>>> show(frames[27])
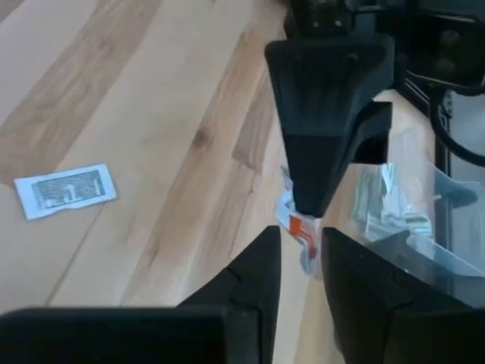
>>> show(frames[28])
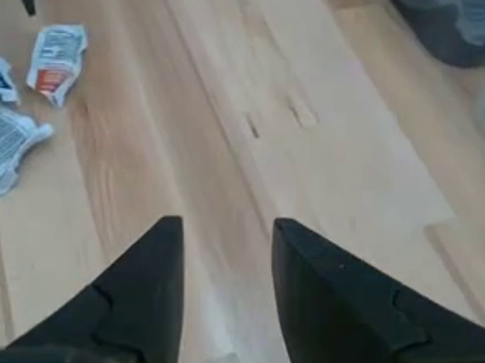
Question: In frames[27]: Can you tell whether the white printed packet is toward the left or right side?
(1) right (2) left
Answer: 2

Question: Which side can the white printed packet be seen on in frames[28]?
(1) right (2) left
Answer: 2

